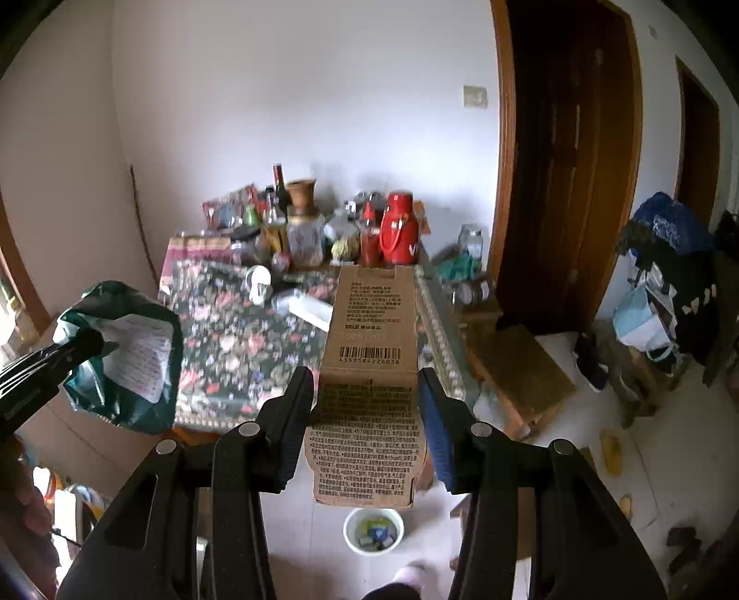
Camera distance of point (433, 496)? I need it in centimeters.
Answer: Close to 86.1 cm.
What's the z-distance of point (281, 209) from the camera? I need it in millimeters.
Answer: Estimated at 808 mm.
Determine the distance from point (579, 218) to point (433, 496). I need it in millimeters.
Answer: I'd say 1661 mm.
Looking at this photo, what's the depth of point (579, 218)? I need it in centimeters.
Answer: Maybe 127.5 cm.
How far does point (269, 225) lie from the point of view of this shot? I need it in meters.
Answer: 0.798 m, roughly.
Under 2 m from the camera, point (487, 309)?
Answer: Yes.
